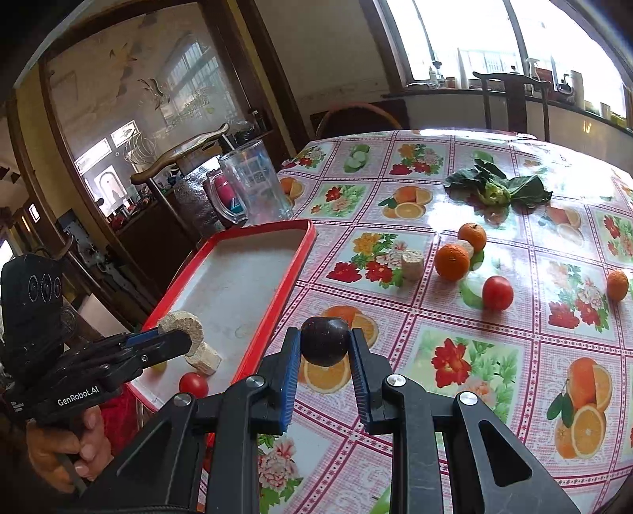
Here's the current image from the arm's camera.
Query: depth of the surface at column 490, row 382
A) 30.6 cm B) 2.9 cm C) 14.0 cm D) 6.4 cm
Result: C)
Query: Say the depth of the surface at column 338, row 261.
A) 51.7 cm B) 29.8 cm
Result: B)
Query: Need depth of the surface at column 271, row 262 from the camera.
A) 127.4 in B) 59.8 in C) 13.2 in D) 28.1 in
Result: C)
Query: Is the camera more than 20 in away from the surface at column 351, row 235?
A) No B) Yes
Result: A)
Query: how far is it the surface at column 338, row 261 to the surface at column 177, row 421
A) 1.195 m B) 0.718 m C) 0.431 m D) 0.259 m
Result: D)
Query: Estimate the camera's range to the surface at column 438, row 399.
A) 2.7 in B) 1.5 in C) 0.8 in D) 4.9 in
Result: A)
